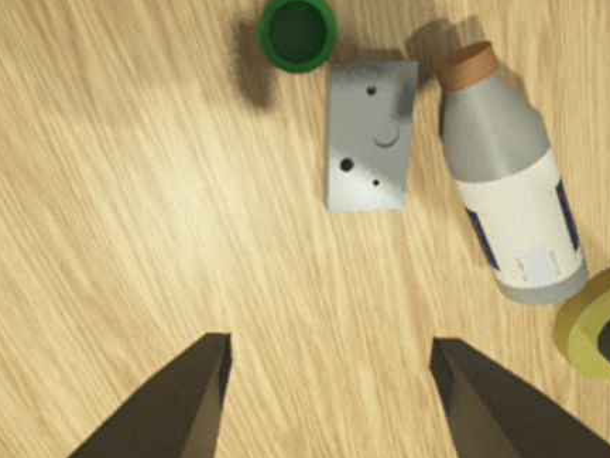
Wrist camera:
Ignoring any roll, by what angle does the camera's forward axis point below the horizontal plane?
about 65°
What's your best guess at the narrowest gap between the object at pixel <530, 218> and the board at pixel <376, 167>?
about 0.8cm
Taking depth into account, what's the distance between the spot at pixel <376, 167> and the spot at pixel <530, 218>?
about 8.8cm
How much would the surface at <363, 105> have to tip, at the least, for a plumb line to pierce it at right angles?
about 0°
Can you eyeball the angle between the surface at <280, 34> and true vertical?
about 90°
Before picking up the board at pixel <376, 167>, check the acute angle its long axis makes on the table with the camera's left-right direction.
about 90°
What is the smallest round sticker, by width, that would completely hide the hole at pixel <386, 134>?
about 1.6cm
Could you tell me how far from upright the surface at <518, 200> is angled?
about 73°
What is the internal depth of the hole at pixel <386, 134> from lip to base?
about 0.3cm
